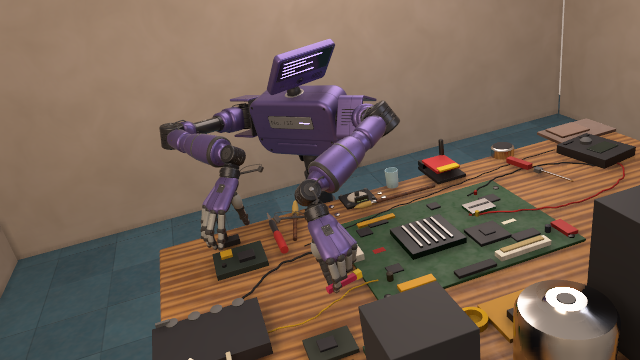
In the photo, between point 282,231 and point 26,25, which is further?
point 26,25

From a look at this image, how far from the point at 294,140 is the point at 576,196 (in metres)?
1.373

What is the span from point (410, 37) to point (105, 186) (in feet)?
9.416

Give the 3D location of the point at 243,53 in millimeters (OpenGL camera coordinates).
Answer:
(-614, 1015, -4078)

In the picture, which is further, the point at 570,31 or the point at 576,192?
the point at 570,31

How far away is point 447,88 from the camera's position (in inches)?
186.30

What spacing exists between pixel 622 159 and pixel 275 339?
1.907 m

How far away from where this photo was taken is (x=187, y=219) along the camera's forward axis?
14.283 feet

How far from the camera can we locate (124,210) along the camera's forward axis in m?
4.274

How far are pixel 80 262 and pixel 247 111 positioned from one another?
7.032ft

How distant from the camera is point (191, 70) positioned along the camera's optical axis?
4.011 meters

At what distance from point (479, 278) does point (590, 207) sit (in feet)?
2.267

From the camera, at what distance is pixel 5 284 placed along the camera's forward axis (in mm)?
3825

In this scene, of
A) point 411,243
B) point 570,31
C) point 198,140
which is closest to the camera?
point 411,243

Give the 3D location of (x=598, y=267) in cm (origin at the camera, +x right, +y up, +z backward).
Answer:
(80.0, -25.1, -146.0)

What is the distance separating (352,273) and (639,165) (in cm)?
158.1

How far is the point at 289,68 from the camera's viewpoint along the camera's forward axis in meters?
2.390

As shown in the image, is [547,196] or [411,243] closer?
[411,243]

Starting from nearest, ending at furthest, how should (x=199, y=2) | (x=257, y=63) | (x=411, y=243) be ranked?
1. (x=411, y=243)
2. (x=199, y=2)
3. (x=257, y=63)

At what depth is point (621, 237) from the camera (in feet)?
4.412

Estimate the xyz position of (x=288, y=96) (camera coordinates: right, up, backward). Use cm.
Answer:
(-16.2, 42.8, -260.6)

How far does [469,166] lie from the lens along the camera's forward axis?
106.18 inches

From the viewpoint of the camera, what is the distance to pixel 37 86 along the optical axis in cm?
373.8
